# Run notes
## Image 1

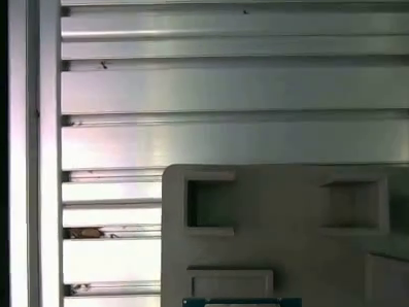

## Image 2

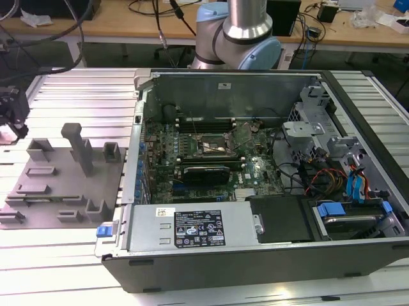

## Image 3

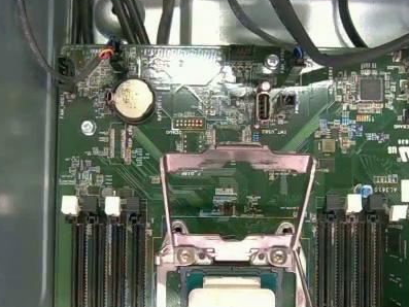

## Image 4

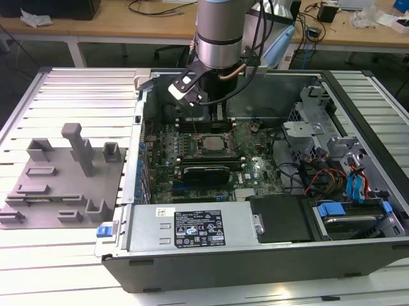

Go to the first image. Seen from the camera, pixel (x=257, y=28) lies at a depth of 12.0 in.
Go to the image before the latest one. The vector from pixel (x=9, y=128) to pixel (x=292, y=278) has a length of 5.9 in.
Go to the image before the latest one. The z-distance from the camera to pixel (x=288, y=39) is 9.1 in.
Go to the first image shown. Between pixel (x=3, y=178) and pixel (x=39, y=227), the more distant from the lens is pixel (x=3, y=178).
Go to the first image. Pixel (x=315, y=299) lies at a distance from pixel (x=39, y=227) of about 7.8 in.
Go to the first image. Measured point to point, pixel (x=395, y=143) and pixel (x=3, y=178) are 41.9 in apart.
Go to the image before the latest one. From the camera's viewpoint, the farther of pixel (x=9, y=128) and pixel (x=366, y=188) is pixel (x=366, y=188).
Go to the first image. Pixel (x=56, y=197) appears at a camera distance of 11.3 in.
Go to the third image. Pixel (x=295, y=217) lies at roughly 8.2 in from the camera.
